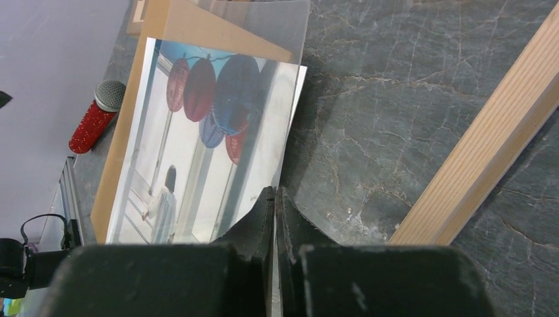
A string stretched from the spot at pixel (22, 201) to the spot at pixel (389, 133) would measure 36.3in.
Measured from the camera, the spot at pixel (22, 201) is 28.6in away.
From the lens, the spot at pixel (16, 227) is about 29.8in away.
